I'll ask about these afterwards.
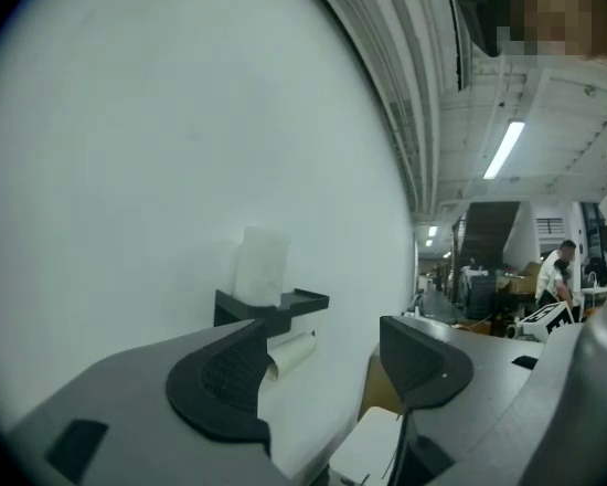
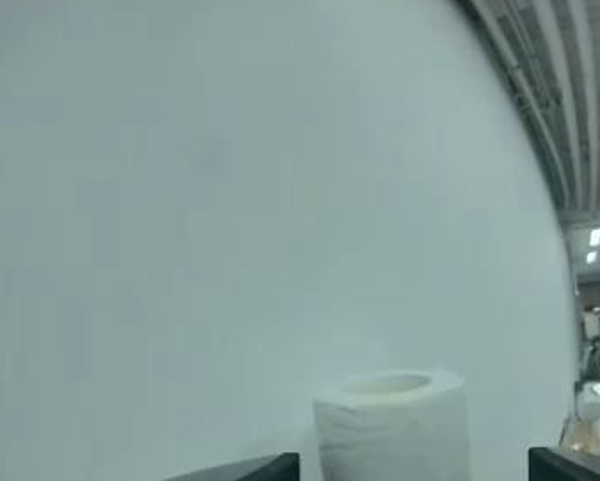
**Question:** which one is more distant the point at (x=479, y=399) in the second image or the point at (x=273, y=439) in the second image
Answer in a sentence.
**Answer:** Between the point at (x=479, y=399) in the second image and the point at (x=273, y=439) in the second image, the one lying at greater depth is the point at (x=479, y=399) in the second image.

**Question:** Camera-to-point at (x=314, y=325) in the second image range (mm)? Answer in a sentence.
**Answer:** The point at (x=314, y=325) in the second image appears at a camera distance of 142 mm.

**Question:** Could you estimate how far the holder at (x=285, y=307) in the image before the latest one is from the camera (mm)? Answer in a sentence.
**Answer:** The holder at (x=285, y=307) in the image before the latest one has a depth from the camera of 211 mm.

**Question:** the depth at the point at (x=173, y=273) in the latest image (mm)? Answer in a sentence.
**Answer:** The camera depth at the point at (x=173, y=273) in the latest image is 116 mm.

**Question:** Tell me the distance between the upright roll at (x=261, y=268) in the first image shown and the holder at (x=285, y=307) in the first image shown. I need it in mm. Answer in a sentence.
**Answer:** Measured in 3D, the distance from the upright roll at (x=261, y=268) in the first image shown to the holder at (x=285, y=307) in the first image shown is 60 mm.

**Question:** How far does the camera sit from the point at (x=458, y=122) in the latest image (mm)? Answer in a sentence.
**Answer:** The point at (x=458, y=122) in the latest image sits 409 mm from the camera.

